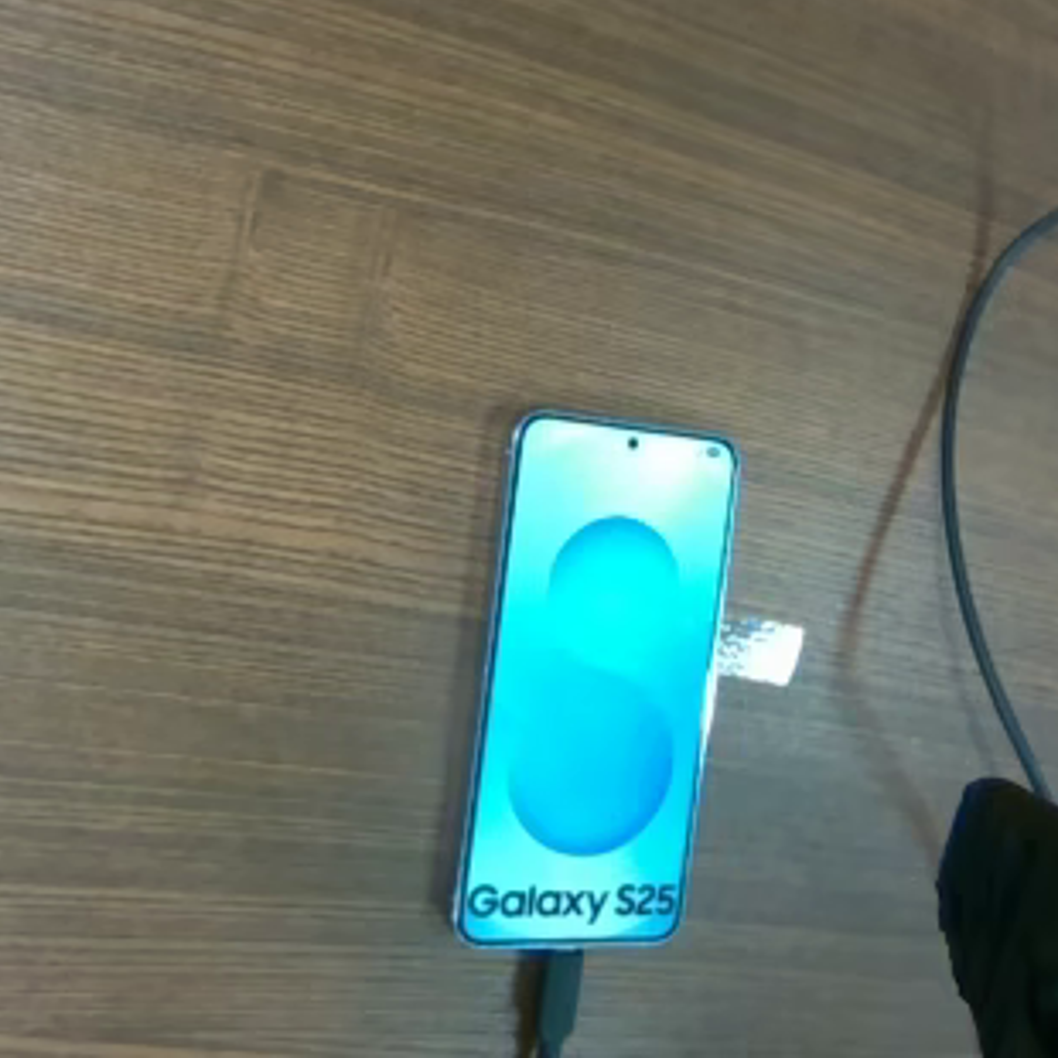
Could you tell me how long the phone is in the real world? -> around 14.7 centimetres
